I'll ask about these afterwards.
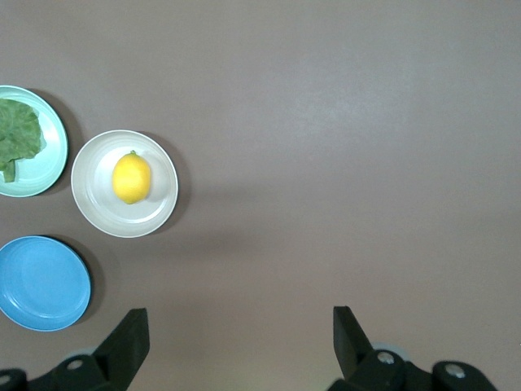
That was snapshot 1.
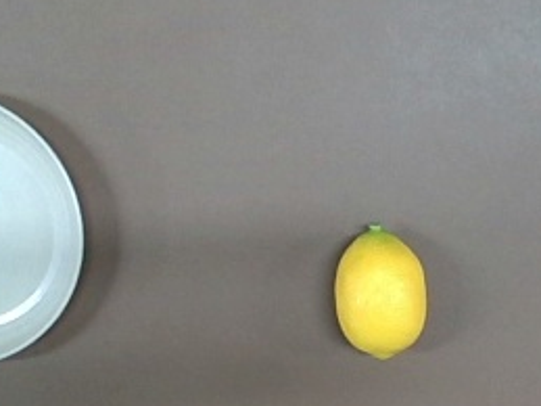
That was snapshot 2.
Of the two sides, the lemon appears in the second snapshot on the right.
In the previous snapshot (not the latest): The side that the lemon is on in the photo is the left.
